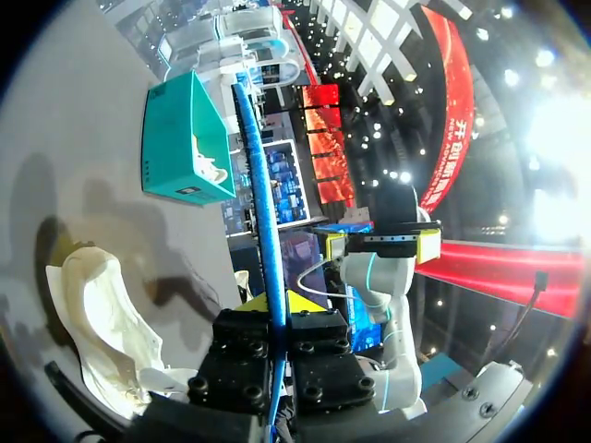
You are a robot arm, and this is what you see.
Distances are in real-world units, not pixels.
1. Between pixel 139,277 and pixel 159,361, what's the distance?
About 0.19 m.
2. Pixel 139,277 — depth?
About 0.28 m.
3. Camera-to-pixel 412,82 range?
About 3.13 m.
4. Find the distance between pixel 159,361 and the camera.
About 0.15 m.
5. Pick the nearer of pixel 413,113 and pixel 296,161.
Pixel 413,113.
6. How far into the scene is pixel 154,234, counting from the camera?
About 0.36 m.
